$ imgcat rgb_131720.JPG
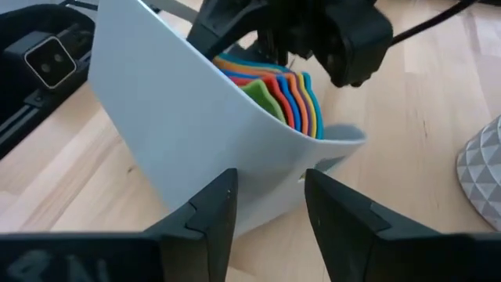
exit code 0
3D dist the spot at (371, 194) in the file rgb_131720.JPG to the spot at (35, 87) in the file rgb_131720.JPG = 36 cm
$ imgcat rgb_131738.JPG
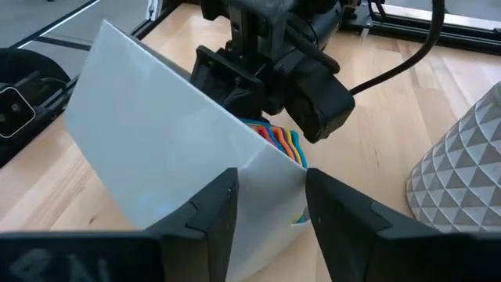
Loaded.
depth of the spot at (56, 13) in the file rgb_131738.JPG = 214 cm
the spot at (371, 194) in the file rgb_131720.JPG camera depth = 23 cm
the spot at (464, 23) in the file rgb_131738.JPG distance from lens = 57 cm
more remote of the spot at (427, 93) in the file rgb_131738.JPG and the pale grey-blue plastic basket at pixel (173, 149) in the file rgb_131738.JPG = the spot at (427, 93) in the file rgb_131738.JPG
